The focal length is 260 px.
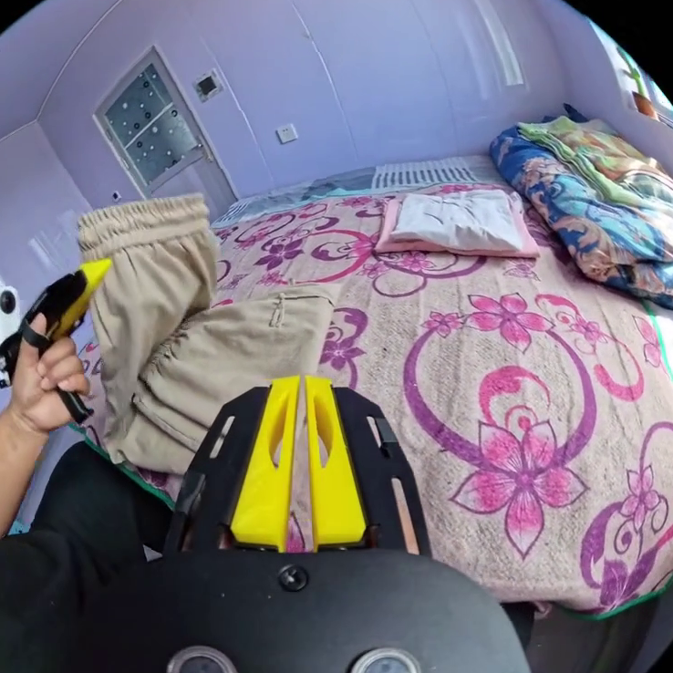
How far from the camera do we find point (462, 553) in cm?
15.1

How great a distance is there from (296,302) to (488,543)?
14.49 inches

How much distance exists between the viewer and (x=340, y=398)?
0.335ft

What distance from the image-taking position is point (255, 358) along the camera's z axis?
13.57 inches

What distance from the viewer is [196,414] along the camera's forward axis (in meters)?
0.291

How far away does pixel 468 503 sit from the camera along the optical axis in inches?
6.95

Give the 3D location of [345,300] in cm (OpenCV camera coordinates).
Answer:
(1.5, -6.1, 43.5)

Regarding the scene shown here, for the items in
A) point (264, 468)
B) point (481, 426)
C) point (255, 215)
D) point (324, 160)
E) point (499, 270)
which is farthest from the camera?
point (324, 160)

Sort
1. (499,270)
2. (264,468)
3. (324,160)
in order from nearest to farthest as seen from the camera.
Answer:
1. (264,468)
2. (499,270)
3. (324,160)

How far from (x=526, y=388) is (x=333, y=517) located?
27.9 cm

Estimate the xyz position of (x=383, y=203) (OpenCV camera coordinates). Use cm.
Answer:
(15.4, -41.3, 75.6)

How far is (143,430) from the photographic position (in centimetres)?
30.0

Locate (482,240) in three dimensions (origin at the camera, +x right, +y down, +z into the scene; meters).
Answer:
(0.262, -0.176, 0.414)

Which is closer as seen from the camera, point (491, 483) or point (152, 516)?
point (491, 483)

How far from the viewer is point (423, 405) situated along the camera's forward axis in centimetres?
25.6

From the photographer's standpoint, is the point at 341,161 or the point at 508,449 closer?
the point at 508,449

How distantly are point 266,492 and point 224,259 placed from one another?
32.48 inches

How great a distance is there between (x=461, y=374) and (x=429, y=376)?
0.119ft

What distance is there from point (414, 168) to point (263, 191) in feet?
3.027

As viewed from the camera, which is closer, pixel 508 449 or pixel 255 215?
pixel 508 449

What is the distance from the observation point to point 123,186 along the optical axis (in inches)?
59.22

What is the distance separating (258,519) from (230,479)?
16mm

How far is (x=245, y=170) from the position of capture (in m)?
1.400
